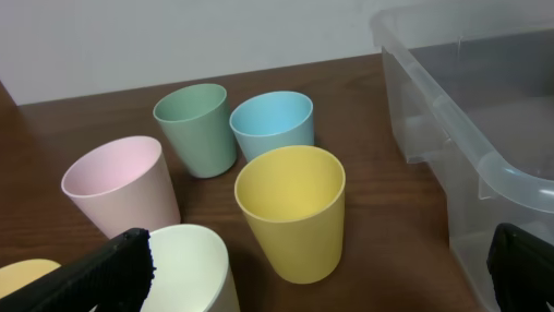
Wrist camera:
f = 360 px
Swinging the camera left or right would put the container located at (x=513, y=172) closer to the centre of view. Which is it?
Right.
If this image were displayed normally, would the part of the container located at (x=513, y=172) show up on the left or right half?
Right.
